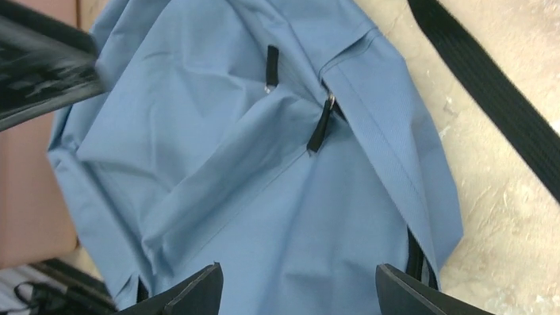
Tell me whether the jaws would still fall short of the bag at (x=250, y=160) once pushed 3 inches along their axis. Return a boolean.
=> True
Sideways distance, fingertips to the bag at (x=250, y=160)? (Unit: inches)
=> Left by 1.6 inches.
